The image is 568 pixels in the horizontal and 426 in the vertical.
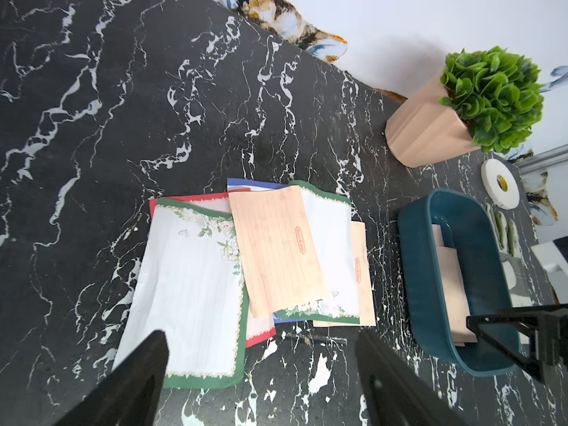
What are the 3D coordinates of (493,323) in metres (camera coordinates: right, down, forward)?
(0.246, 0.122, 0.307)

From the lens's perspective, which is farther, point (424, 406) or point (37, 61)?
point (37, 61)

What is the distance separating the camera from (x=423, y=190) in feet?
1.602

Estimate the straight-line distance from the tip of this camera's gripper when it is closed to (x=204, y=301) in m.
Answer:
0.170

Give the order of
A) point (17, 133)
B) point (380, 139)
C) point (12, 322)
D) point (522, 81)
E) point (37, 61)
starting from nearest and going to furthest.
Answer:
point (12, 322)
point (17, 133)
point (37, 61)
point (522, 81)
point (380, 139)

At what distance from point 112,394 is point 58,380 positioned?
21.0cm

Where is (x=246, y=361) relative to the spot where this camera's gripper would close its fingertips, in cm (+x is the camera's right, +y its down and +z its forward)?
(-3.4, 10.4, 16.5)

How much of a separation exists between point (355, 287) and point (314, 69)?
354 millimetres

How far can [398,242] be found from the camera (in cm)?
41.8

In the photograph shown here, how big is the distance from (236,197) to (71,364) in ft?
0.693

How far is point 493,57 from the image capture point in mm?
327

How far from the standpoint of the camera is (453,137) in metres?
0.377

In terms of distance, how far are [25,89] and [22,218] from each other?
5.08 inches

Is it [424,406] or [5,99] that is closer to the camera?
[424,406]

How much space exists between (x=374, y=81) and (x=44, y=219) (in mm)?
587

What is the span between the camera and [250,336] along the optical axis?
0.259 meters

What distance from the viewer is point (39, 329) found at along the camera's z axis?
18.8 cm

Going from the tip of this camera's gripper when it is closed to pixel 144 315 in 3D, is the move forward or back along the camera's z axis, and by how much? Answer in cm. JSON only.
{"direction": "forward", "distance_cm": 12.1}

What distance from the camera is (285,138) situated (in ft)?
1.183

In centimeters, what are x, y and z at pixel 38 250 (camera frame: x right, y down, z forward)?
(-22.4, 3.2, 19.8)

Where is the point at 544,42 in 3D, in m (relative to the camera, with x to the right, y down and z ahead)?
(0.441, -0.273, 0.441)

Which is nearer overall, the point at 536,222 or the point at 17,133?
the point at 17,133

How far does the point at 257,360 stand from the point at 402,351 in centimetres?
22.4

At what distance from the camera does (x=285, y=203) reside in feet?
1.039

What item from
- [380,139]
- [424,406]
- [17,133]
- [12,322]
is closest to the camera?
[424,406]

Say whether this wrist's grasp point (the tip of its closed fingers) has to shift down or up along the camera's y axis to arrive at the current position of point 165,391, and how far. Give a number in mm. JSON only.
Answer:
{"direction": "down", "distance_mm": 110}

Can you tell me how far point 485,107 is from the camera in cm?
33.1
